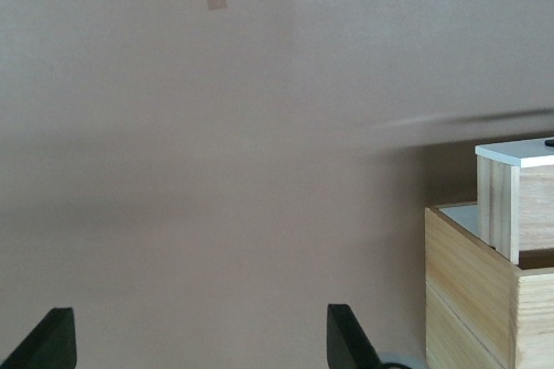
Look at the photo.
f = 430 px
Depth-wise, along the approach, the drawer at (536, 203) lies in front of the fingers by 28.8 cm.
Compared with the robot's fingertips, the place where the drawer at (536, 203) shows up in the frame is higher.
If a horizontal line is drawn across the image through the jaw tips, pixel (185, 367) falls below it.
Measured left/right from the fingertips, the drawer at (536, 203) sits 33.7 cm right.
